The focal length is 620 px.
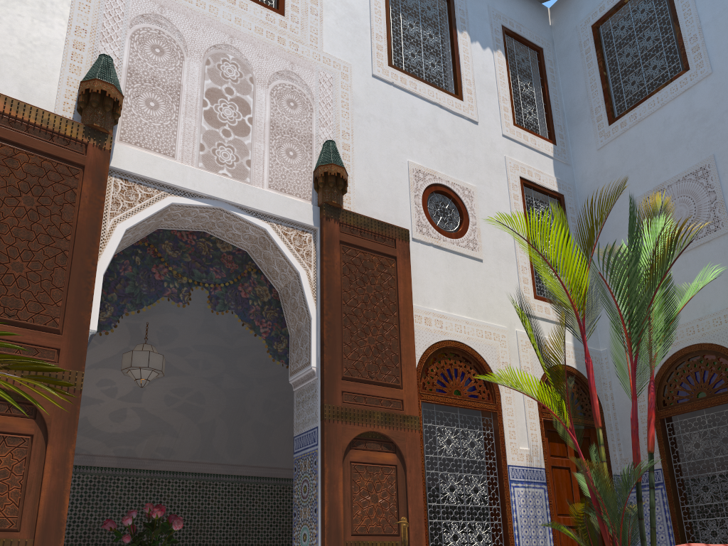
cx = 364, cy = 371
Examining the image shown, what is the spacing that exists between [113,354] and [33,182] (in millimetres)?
2515

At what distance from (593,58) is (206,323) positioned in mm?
3814

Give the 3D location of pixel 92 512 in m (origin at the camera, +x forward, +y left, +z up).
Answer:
(4.51, 1.97, -1.03)

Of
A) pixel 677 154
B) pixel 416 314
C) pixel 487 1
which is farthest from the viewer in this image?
pixel 487 1

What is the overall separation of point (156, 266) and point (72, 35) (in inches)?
43.9

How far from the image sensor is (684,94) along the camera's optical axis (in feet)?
13.7

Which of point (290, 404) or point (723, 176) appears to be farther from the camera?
point (290, 404)

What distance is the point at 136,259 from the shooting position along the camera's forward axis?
3097 mm

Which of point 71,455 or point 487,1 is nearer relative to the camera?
point 71,455

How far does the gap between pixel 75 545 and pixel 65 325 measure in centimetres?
253

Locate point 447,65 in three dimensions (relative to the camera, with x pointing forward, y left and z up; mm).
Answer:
(4652, -624, 2283)

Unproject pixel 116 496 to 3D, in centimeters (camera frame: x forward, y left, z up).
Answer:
(464, 184, -93)

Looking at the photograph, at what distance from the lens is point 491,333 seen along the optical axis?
3894 mm

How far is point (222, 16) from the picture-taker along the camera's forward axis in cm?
345

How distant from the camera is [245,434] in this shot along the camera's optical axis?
5.32 m

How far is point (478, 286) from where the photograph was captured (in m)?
3.96

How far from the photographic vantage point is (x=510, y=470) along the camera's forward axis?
365cm

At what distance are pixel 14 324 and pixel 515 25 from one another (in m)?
4.54

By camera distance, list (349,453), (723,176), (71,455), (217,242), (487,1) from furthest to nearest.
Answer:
(487,1)
(723,176)
(217,242)
(349,453)
(71,455)

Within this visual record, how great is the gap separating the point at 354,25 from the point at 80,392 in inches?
118

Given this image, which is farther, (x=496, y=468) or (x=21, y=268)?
(x=496, y=468)

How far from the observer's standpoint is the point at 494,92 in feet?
15.3

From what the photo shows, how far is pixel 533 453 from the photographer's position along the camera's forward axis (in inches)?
149
